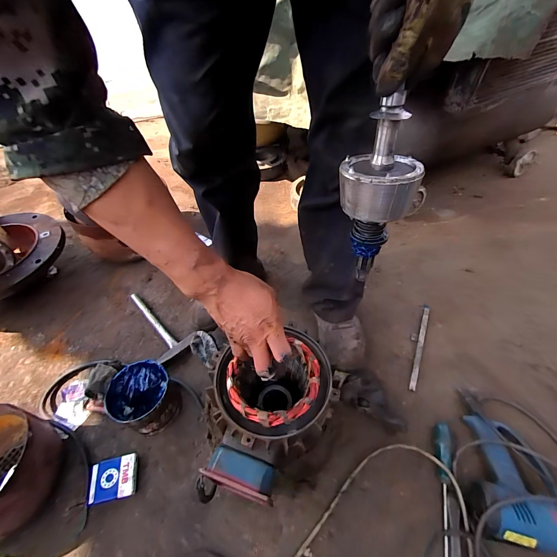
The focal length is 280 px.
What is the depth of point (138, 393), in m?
0.55
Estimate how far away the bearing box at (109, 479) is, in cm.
53.6
